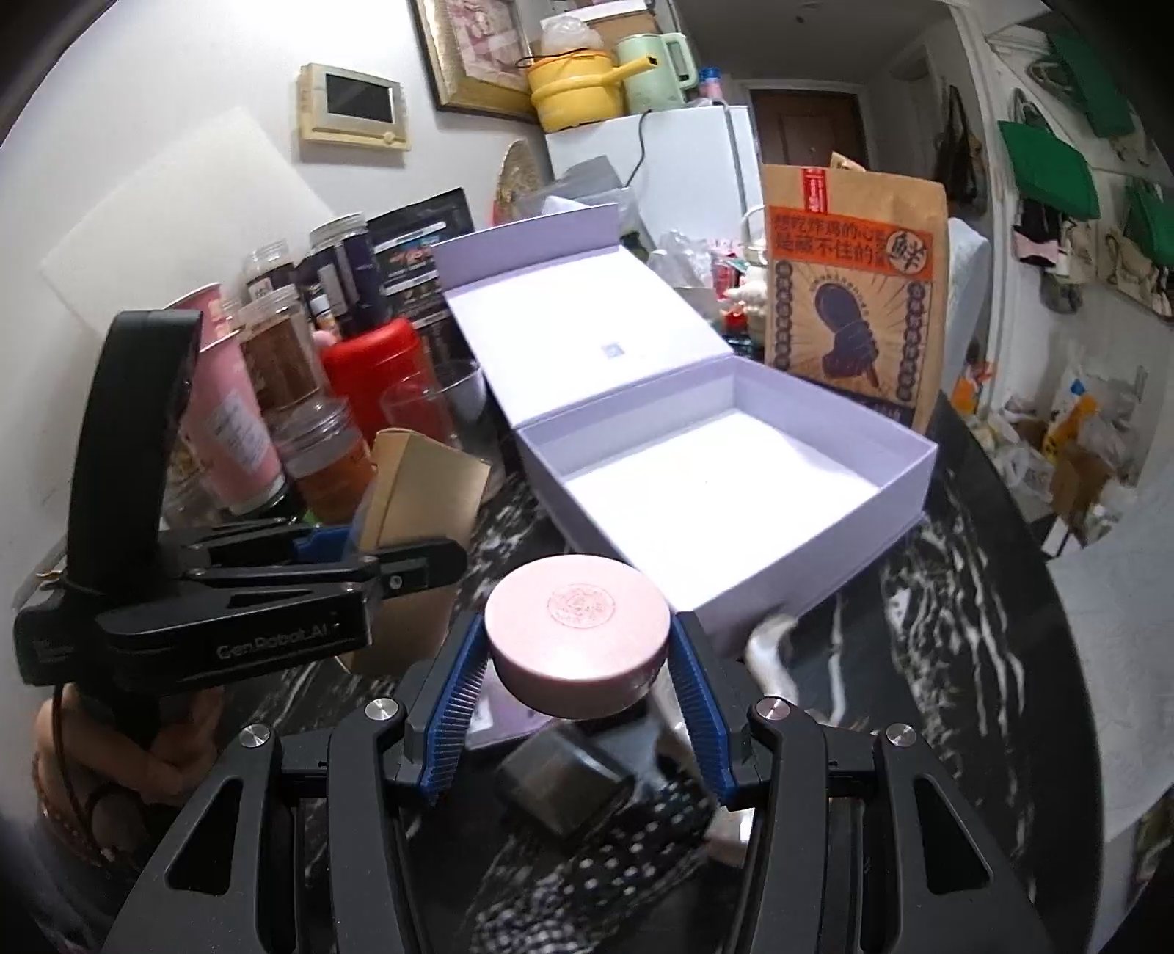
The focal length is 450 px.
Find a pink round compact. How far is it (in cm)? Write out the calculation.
Pixel: (577, 630)
Endpoints: (488, 636), (667, 636)
Size in the image = 667 - 488 = 179 px
Real size ≈ 4.5 cm
Depth = focal length · real size / size in the image = 450 · 4.5 / 179 = 11.3 cm
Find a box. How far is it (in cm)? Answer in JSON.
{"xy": [743, 485], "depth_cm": 32.4}
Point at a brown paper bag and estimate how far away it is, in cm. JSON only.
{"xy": [858, 269], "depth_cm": 26.1}
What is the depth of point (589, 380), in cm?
37.1
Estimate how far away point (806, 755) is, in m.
0.06
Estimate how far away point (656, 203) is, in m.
0.91
